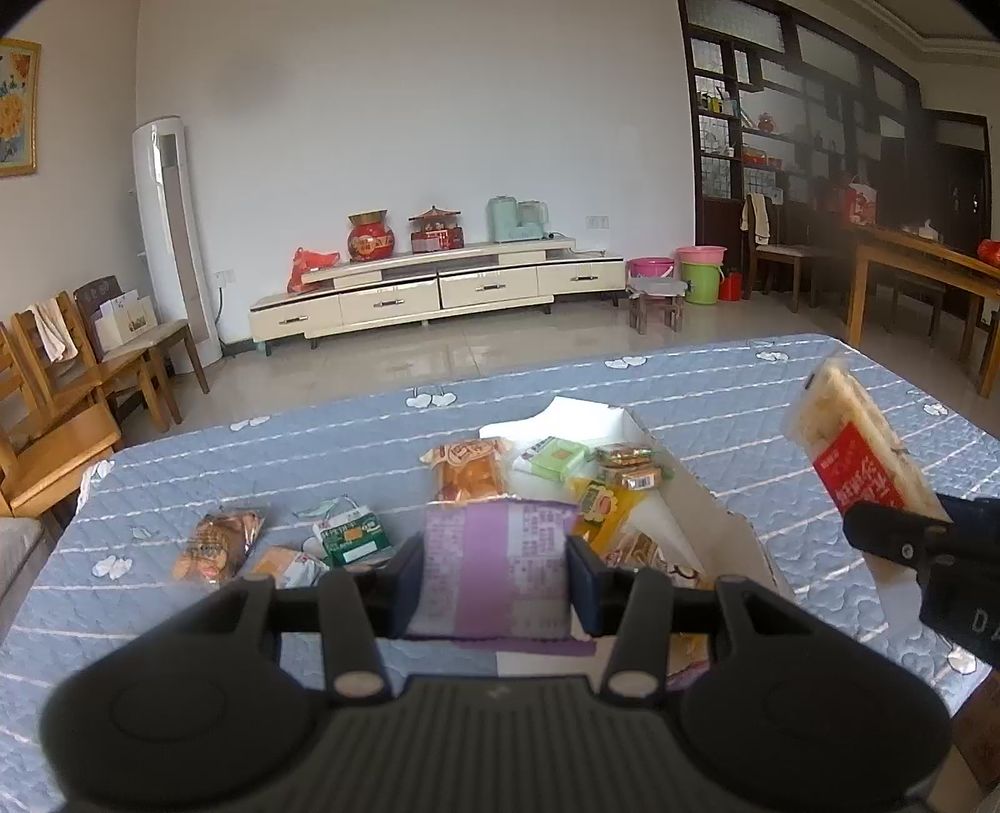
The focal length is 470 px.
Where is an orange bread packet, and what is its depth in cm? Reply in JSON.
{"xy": [469, 473], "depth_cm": 39.8}
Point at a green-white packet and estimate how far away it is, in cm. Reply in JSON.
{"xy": [350, 538], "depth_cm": 34.8}
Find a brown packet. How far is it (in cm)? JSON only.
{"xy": [216, 545], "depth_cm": 33.8}
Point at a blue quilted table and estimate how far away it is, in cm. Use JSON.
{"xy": [719, 388], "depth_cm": 56.9}
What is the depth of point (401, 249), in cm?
243.3
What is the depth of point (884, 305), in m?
2.645
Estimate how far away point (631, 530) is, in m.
0.299
